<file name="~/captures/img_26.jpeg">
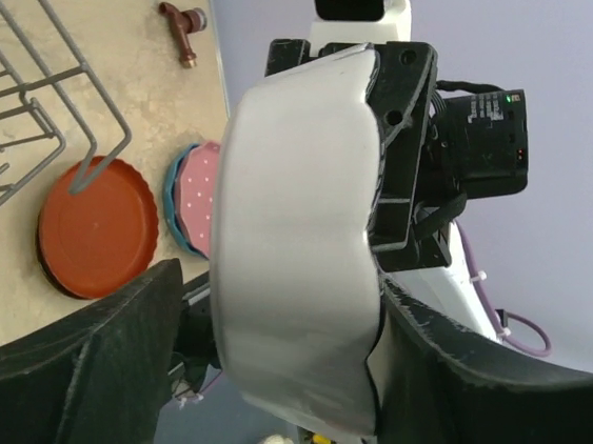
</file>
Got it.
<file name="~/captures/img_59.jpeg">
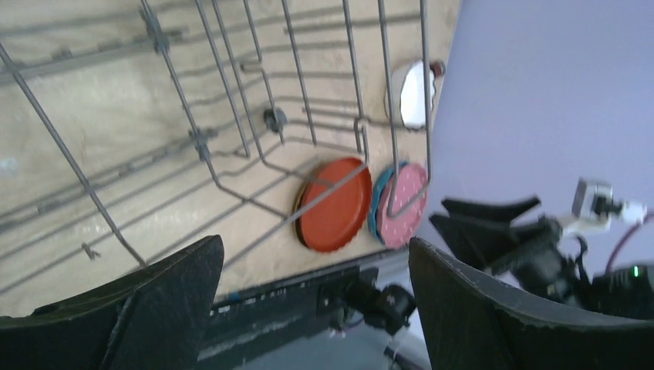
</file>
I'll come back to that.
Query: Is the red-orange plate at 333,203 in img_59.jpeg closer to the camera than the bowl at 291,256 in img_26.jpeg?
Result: No.
